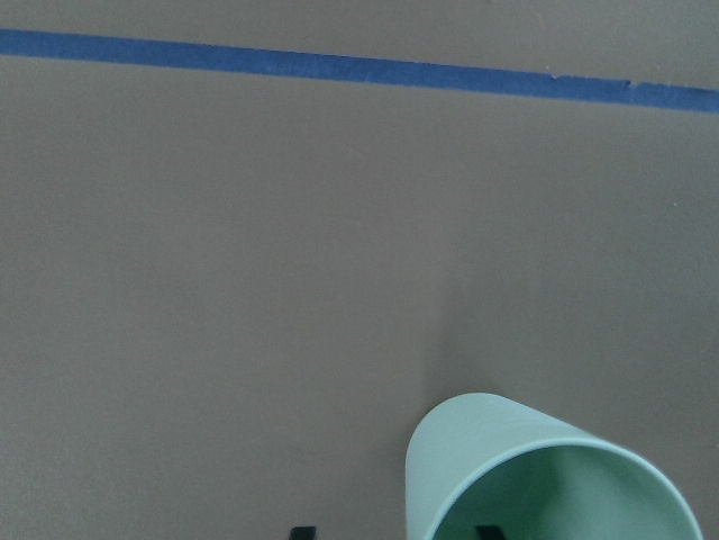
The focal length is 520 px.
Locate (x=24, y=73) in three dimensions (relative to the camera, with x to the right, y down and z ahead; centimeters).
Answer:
(-12.9, -7.7, 20.0)

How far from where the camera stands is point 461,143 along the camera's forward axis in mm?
208

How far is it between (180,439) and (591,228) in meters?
0.186

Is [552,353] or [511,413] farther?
[552,353]

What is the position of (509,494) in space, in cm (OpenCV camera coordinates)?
(6.0, 8.9, 20.8)

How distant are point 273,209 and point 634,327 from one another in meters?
0.155

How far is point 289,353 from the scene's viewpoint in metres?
0.209

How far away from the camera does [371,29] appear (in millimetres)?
205

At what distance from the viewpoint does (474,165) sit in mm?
209

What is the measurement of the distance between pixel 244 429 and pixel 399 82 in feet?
0.496

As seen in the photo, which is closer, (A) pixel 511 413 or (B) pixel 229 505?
(A) pixel 511 413

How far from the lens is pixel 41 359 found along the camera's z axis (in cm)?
20.5

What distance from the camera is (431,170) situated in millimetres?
208

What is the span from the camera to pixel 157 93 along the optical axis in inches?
7.97

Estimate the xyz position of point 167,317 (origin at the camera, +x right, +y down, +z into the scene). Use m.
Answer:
(-0.076, 0.018, 0.206)

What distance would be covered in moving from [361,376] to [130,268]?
0.100 metres

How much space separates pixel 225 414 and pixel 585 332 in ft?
0.492

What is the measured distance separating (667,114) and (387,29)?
119mm

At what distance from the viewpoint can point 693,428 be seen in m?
0.217

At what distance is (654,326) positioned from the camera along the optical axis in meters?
0.214
